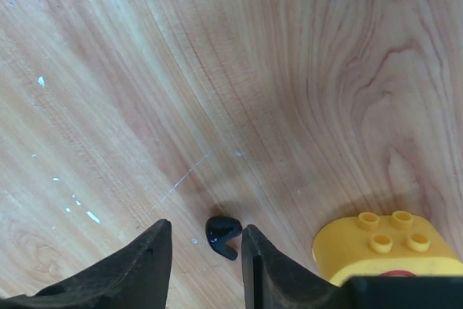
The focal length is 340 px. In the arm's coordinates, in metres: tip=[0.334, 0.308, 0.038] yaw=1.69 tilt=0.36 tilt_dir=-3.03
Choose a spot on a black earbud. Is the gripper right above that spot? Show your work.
Black earbud: pixel (223, 227)
Spot straight below the gripper: (207, 201)
Error right in the picture ≈ 0.008 m
Error up in the picture ≈ -0.011 m
Picture right, in the arm's axes = (cos(yaw), sin(yaw)) = (cos(1.69), sin(1.69)) = (-0.119, 0.993)
Picture up, in the arm's axes = (-sin(yaw), cos(yaw)) = (-0.993, -0.119)
Move = error right * picture right + error up * picture up = 0.008 * (-0.119, 0.993) + (-0.011) * (-0.993, -0.119) = (0.010, 0.009) m
Goal = tip + move = (0.334, 0.308) + (0.010, 0.009) = (0.344, 0.317) m
Distance to move = sqrt(0.010^2 + 0.009^2) = 0.013 m
Lined up (within 0.02 m)? 0.013 < 0.02, so yes
